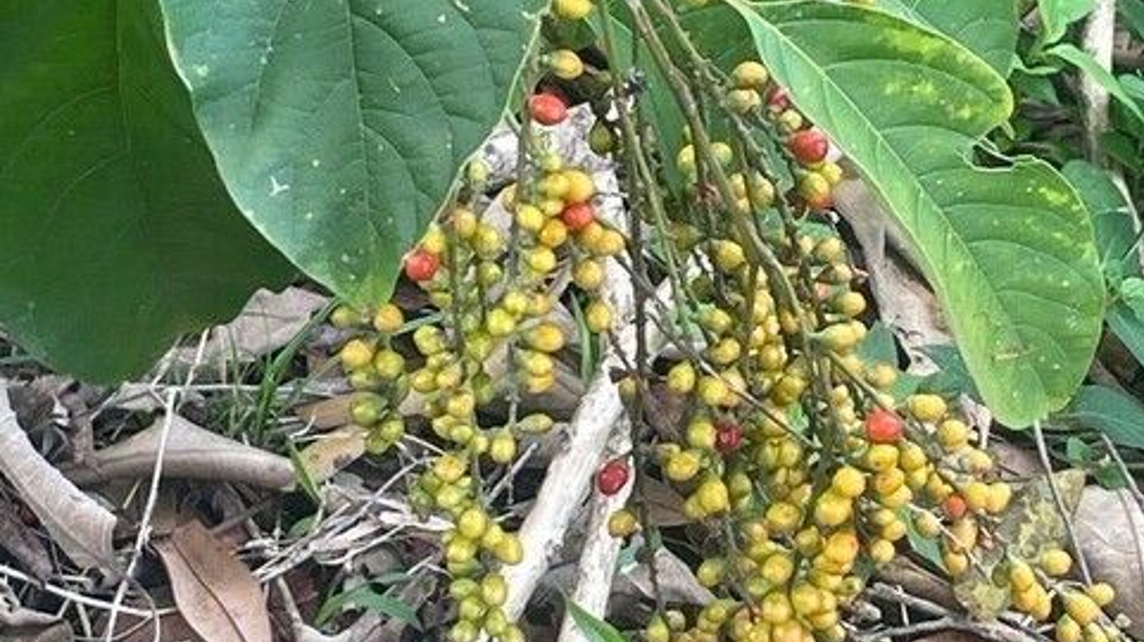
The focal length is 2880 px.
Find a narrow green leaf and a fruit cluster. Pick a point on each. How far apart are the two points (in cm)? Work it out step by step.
Narrow green leaf: pixel (945, 196), depth: about 94.9 cm
Fruit cluster: pixel (805, 469), depth: about 96.7 cm
Difference in the image plane: about 10.2 cm
Depth difference = 96.7 - 94.9 = 1.8 cm
Distance = sqrt(difference in the image plane^2 + depth difference^2) = sqrt(10.2^2 + 1.8^2) = 10.4 cm
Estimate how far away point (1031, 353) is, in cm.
97.5
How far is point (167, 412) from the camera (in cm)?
143.7
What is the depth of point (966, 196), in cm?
95.0
